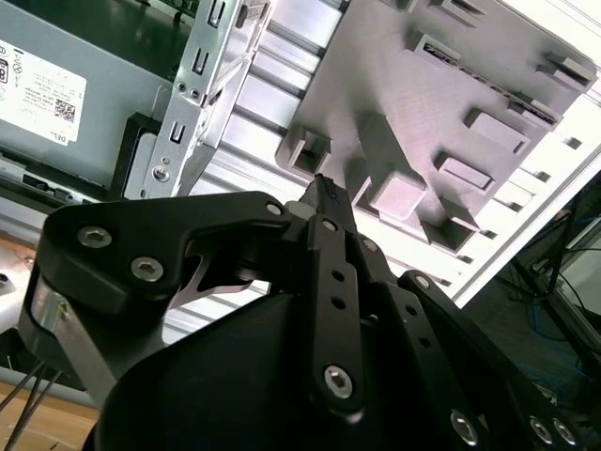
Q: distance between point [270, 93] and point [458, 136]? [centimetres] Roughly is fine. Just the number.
18
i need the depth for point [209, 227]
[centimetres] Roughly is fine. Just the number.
10
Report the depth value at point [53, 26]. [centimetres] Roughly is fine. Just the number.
18
